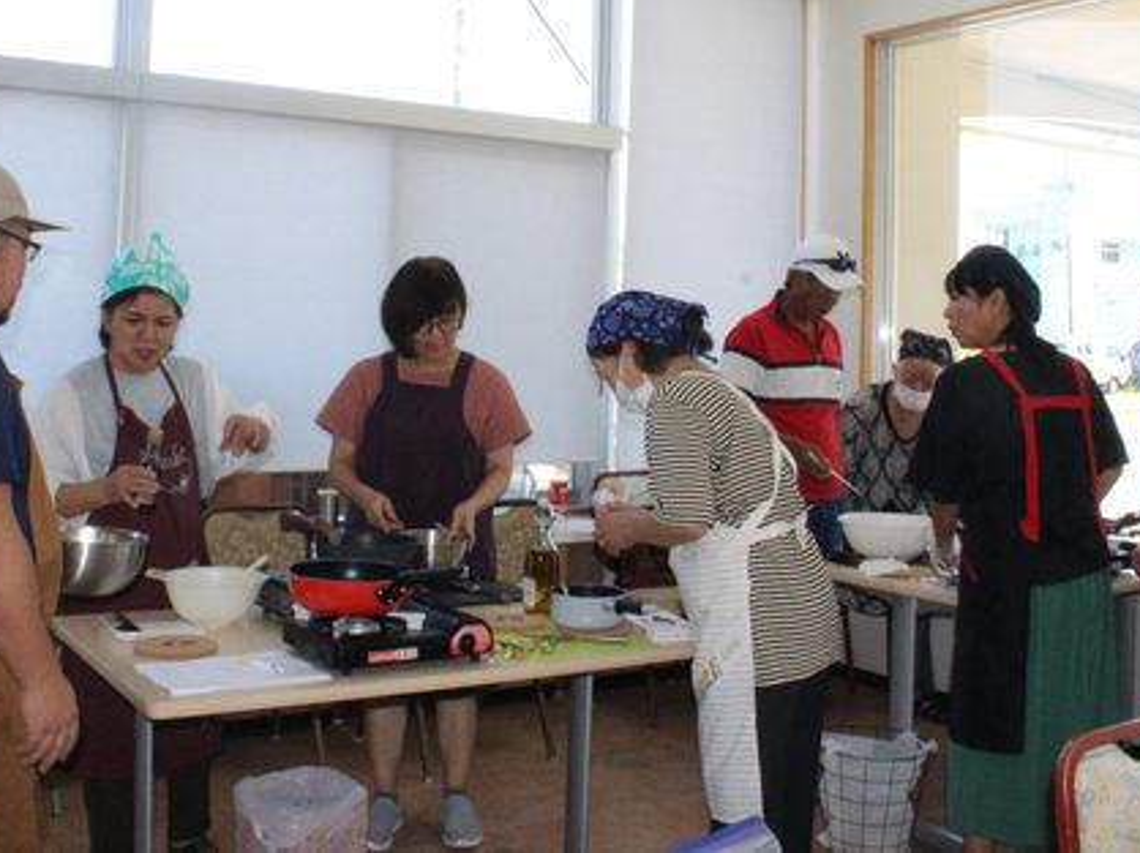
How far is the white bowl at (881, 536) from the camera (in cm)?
324.6
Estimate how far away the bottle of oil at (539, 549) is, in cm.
256.2
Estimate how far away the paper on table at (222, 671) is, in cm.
196.8
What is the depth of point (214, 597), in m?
2.25
